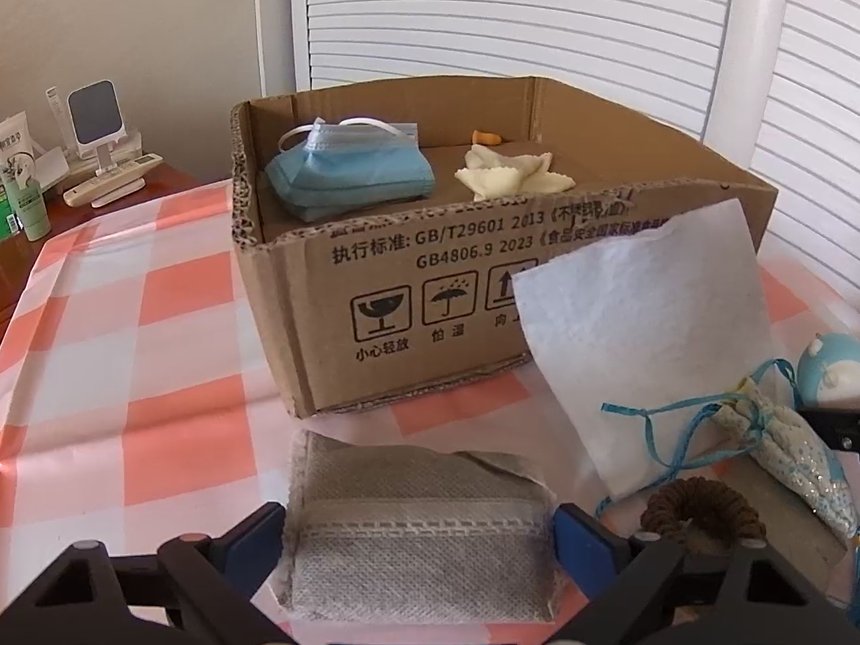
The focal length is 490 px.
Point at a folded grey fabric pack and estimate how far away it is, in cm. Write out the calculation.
Pixel: (421, 532)
Edge pixels: (285, 525), (555, 554)
Size in pixels = sqrt((555 - 285)**2 + (554 - 525)**2) = 272 px
True size ~ 7.7 cm
Depth = focal length * true size / size in pixels = 490 * 7.7 / 272 = 13.9 cm
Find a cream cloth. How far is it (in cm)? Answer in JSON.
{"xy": [513, 172], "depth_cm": 24.5}
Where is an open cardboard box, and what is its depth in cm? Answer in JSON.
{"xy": [428, 295], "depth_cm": 16.1}
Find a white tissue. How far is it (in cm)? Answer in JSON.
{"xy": [646, 341], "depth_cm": 18.3}
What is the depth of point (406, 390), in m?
0.192
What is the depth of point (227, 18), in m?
0.638
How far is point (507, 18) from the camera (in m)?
0.462
